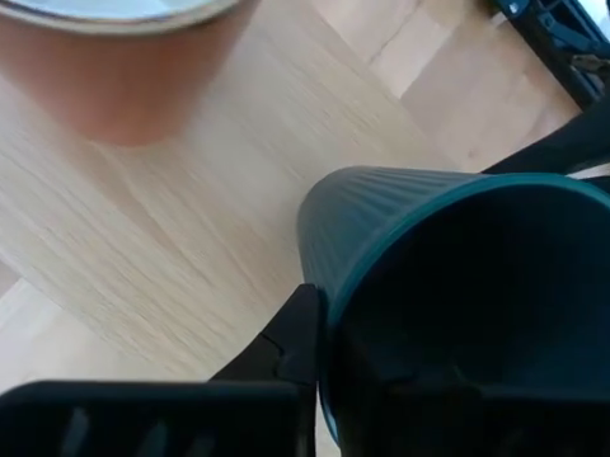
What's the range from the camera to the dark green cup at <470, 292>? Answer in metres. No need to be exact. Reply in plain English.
In camera coordinates, the dark green cup at <470, 292> has a depth of 0.16m.
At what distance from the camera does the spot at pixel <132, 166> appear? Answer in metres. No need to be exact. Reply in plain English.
From the lens, the spot at pixel <132, 166> is about 0.19m away.
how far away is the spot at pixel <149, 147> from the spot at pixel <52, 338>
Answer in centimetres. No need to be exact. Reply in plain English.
Between the spot at pixel <52, 338> and the spot at pixel <149, 147>, the distance is 19cm.
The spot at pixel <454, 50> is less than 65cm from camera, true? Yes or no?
Yes.
